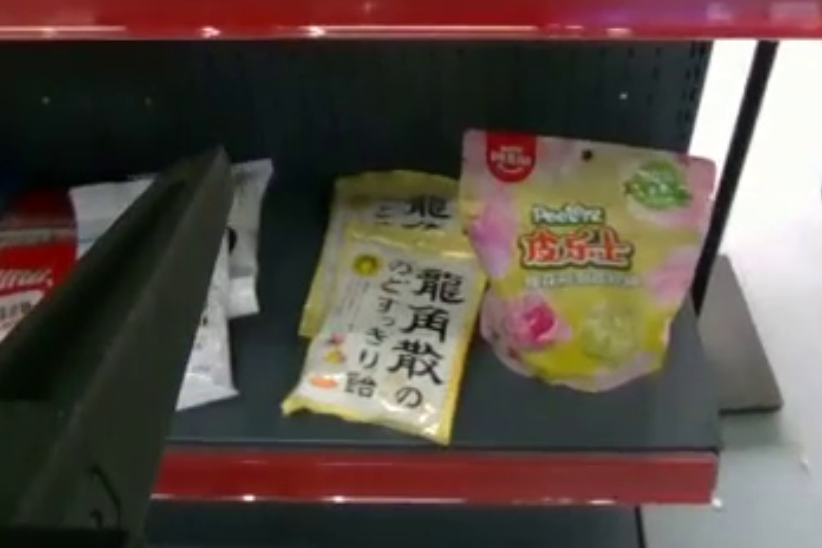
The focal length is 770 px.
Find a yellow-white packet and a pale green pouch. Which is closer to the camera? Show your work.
Yellow-white packet: pixel (393, 308), depth ≈ 64.1 cm
Pale green pouch: pixel (586, 261), depth ≈ 54.7 cm
Comparison: 54.7 < 64.1
Closer to the camera: pale green pouch
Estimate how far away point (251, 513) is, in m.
0.955
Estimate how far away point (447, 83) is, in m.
0.706
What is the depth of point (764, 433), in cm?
110.5
